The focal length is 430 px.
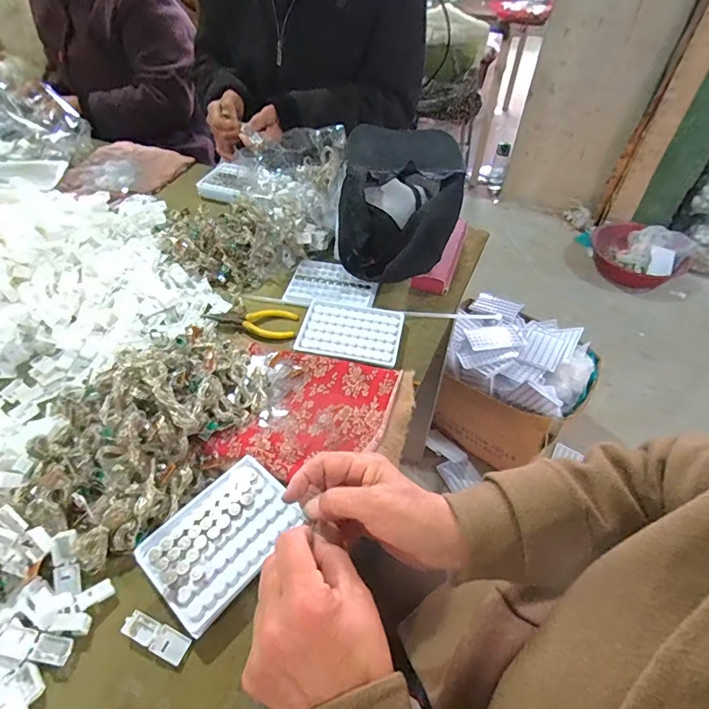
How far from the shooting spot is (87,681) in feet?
1.104

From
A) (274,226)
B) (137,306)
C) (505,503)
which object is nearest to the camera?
(505,503)

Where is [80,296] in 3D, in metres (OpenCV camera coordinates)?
(-0.366, -0.078, 0.581)

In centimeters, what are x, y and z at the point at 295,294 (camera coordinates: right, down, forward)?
(-8.4, -8.6, 61.7)

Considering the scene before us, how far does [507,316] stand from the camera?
1.140 meters

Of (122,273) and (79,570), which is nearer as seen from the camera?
(79,570)

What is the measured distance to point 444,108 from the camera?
5.966 ft

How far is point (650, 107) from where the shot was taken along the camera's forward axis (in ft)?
4.826

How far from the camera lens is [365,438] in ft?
1.504

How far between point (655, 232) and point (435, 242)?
4.971 feet

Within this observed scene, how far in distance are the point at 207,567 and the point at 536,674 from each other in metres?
0.261

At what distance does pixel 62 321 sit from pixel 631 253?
6.108 ft

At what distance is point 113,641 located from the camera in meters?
0.353

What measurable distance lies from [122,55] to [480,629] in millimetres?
1429

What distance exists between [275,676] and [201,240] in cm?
56.9

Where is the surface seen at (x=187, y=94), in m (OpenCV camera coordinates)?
(-0.425, -0.662, 1.105)

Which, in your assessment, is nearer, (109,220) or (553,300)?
(109,220)

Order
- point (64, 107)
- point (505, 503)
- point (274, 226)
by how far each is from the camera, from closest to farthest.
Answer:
point (505, 503) < point (274, 226) < point (64, 107)

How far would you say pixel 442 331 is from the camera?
587 mm

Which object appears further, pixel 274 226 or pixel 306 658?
pixel 274 226

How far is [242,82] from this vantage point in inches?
37.29

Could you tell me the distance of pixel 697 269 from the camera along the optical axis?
1620 millimetres

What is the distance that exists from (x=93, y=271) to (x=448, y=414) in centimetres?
86.9
